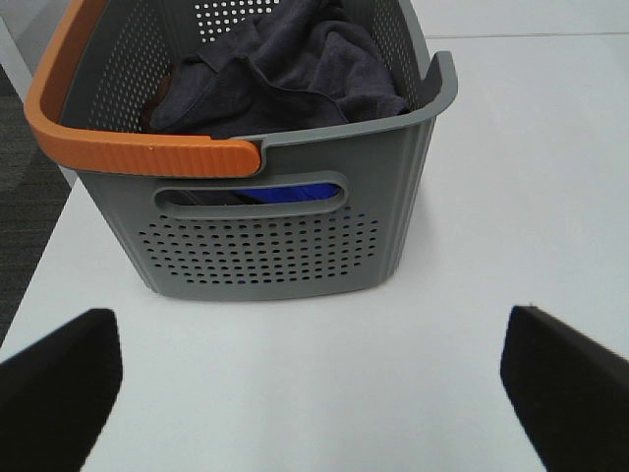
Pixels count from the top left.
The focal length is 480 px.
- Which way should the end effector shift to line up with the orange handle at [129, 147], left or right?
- Left
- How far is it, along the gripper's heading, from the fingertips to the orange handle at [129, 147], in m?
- About 0.160 meters
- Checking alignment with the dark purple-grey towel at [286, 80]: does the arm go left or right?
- Left
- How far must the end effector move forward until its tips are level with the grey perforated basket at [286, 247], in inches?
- About 8.7 inches
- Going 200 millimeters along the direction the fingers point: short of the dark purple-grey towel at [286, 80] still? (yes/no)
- Yes
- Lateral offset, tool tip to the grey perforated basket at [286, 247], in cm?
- 1.6 centimeters to the left
